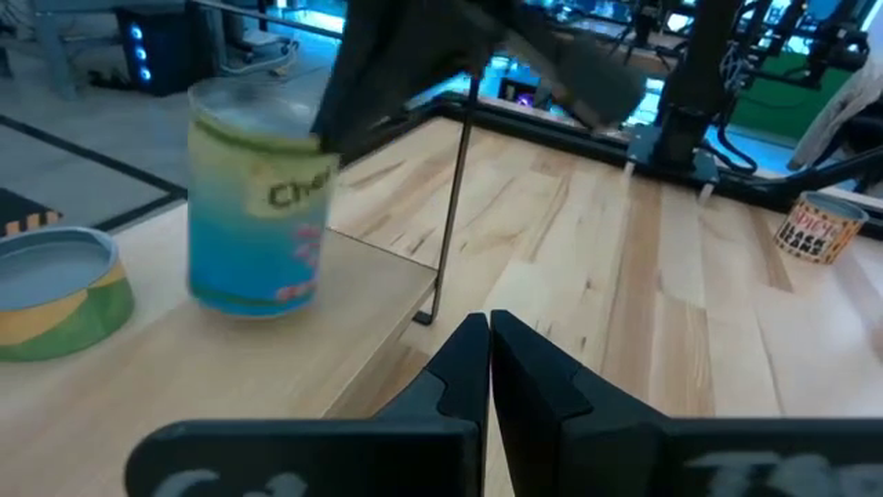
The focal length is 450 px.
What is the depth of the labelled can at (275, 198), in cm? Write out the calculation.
Actual size ≈ 6.2 cm
Opposite edges: (189, 198), (329, 198)
Size in the image = 329 - 189 = 140 px
Distance = focal length × actual size / size in the image = 450 × 6.2 / 140 = 19.9 cm
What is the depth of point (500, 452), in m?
0.252
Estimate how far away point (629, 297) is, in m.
0.393
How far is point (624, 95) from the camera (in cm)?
16.1
